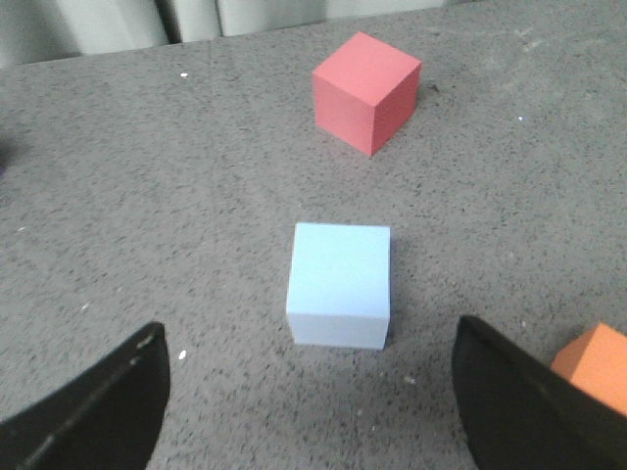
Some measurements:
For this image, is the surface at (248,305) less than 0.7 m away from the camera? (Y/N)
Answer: Y
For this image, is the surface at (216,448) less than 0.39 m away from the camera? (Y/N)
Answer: Y
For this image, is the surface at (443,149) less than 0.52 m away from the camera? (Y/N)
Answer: Y
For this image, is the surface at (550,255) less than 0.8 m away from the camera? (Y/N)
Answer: Y
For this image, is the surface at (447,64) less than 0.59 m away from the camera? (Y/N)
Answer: Y
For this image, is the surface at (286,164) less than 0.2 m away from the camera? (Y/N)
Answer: N
